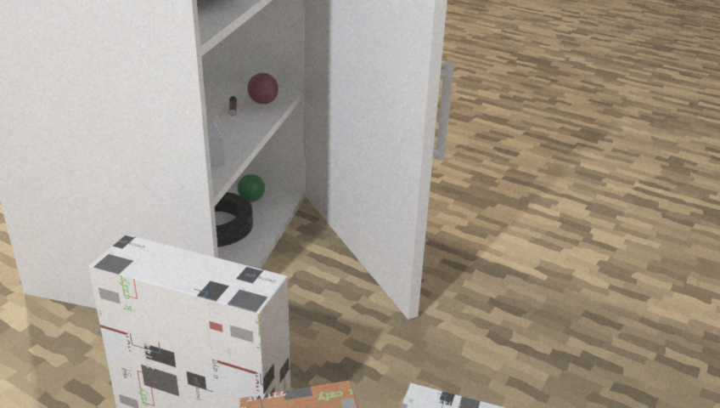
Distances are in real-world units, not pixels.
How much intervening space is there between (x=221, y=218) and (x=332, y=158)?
0.645ft

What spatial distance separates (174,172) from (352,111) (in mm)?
256

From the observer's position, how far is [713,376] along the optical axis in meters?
0.86

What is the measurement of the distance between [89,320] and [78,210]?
147 millimetres

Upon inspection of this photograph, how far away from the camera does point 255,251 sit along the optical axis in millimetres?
1031

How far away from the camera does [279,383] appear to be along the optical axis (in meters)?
0.73

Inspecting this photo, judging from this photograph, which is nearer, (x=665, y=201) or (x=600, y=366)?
(x=600, y=366)

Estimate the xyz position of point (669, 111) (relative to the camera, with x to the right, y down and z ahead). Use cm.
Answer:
(62.8, -18.7, 150.7)

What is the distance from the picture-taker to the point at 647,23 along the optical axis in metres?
2.00

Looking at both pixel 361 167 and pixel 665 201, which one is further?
pixel 665 201

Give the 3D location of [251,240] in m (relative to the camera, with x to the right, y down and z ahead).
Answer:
(-0.154, 0.051, 1.053)

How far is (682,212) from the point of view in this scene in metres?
1.17

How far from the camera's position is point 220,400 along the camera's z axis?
71.9cm

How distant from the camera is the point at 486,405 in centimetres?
71.9

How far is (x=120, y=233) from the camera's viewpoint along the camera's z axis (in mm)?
858

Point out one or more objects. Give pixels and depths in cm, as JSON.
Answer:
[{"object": "ball", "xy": [251, 187], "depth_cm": 111.4}]

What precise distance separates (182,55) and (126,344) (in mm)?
287

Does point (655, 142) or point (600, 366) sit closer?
point (600, 366)
